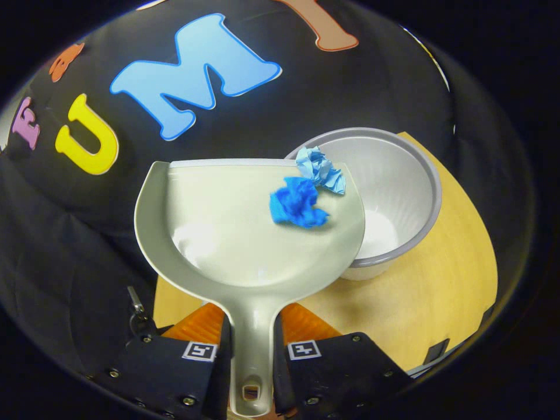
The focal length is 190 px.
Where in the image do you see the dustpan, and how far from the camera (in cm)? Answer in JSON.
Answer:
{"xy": [226, 233], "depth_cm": 15.1}

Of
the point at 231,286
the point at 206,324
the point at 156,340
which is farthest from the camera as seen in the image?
the point at 231,286

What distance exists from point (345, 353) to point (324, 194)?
148mm

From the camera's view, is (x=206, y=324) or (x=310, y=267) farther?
(x=310, y=267)

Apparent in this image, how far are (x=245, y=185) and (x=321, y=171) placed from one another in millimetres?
70

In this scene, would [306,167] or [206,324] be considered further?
[306,167]

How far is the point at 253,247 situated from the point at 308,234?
0.048 m

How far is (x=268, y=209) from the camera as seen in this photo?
0.540 feet

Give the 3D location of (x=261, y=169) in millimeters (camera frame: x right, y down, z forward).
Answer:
(-16, -43, 175)

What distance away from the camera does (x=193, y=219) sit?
15.1 cm

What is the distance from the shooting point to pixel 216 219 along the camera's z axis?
15.4 cm

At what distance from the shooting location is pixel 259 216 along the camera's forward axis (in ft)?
0.529

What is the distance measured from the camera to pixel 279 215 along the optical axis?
0.155m

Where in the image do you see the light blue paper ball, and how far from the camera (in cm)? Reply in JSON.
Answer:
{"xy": [320, 169], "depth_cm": 17.1}

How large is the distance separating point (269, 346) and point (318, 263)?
0.085 m

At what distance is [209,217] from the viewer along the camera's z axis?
0.154 meters

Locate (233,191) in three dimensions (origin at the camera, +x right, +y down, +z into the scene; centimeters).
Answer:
(-4.0, -1.9, 16.5)

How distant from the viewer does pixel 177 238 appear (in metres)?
0.142

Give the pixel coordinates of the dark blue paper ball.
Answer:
[298,202]

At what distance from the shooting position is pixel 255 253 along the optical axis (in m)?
0.149
